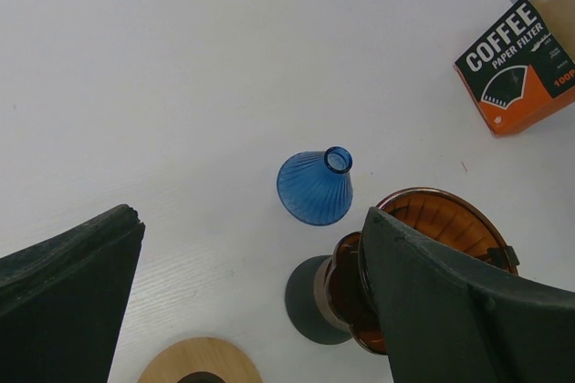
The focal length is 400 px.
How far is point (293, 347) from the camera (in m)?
0.400
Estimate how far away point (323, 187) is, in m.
0.426
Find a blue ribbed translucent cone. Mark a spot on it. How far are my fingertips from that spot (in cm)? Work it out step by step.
Where the fingertips would meet: pixel (249, 212), depth ~ 14.9 cm
Blue ribbed translucent cone: pixel (315, 189), depth ~ 43.1 cm
Ahead = object depth - fingertip depth = 43.1 - 14.9 = 28.2 cm
Right of the fingertips ~ 6.2 cm
Down from the fingertips ~ 0.6 cm
Straight-line distance = sqrt(ahead**2 + right**2 + down**2) = sqrt(28.2**2 + 6.2**2 + 0.6**2) = 28.9 cm
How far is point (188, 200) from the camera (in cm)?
44.3
